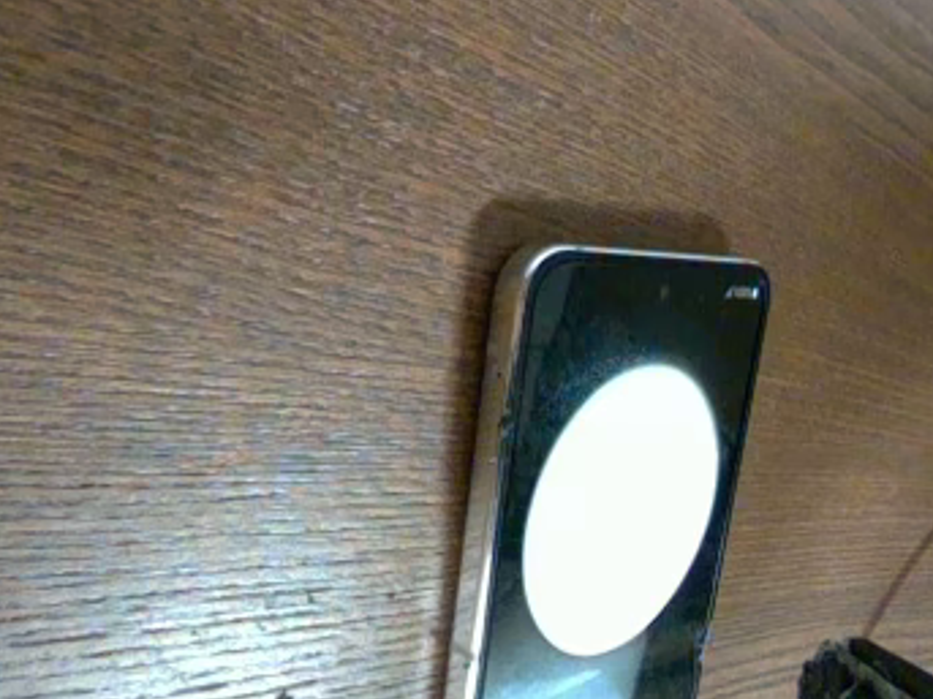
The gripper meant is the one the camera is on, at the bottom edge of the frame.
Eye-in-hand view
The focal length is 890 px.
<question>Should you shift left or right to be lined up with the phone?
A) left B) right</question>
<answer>B</answer>
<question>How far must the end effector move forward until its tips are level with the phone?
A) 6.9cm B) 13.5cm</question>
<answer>A</answer>
